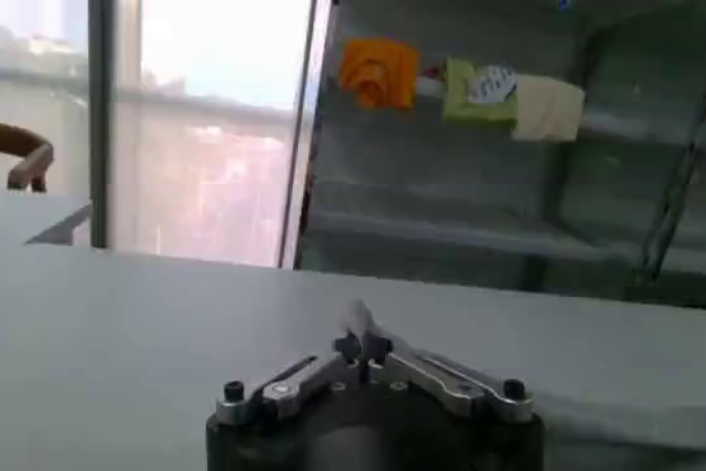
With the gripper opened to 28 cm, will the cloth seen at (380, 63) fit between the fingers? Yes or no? Yes
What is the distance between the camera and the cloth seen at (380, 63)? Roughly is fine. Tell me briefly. 97 cm.
